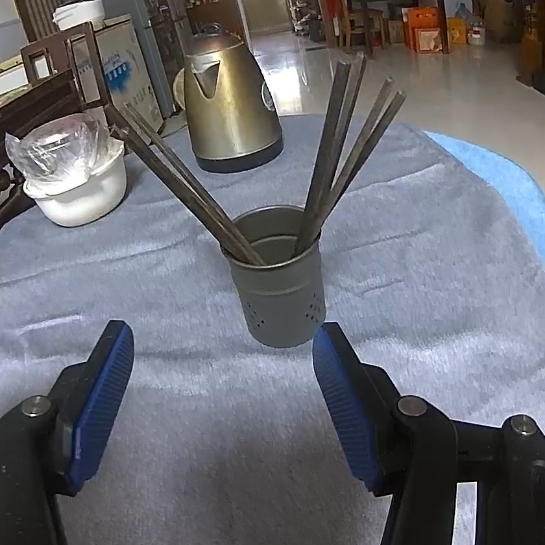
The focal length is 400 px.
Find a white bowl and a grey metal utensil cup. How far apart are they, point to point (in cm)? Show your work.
White bowl: at (99, 196), depth ~ 60.0 cm
Grey metal utensil cup: at (283, 293), depth ~ 29.8 cm
Gap across the image ~ 25.2 cm
Depth gap = 60.0 - 29.8 = 30.2 cm
Total distance = sqrt(gap across the image**2 + depth gap**2) = sqrt(25.2**2 + 30.2**2) = 39.3 cm
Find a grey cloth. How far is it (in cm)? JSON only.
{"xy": [225, 498], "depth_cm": 23.2}
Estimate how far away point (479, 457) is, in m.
0.067
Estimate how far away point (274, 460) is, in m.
0.250
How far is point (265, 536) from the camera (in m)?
0.202
